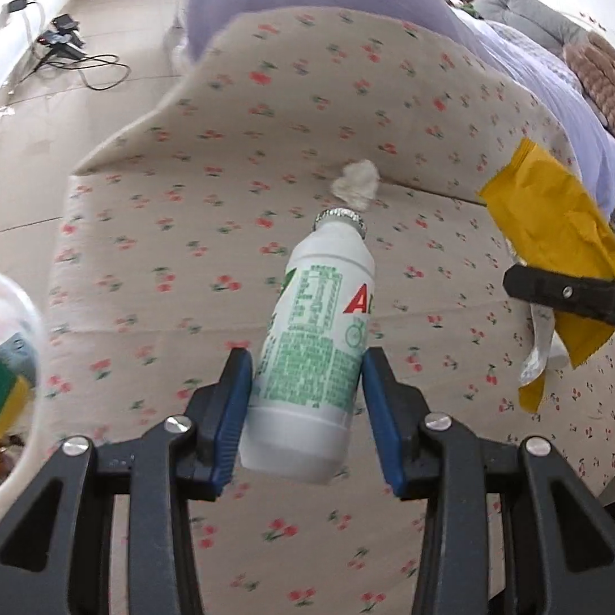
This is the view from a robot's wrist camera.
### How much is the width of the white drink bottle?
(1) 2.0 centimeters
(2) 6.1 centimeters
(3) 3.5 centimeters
3

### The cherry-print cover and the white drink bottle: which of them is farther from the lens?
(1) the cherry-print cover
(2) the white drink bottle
1

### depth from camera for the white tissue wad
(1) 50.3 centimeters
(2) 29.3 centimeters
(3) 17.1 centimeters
2

